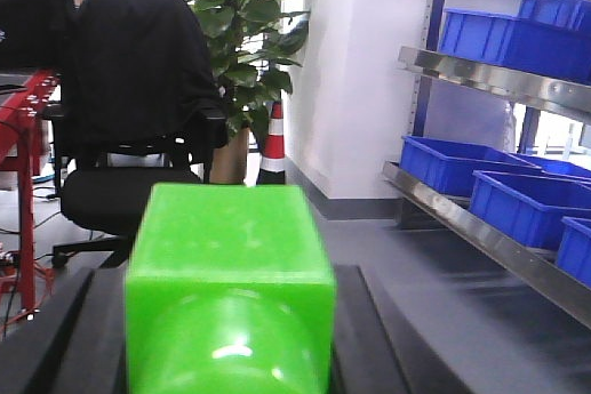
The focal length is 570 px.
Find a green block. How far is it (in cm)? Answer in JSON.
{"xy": [229, 259], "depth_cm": 8.6}
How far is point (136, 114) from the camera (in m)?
2.166
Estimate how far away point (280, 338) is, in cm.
7.9
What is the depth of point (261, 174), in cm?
308.8
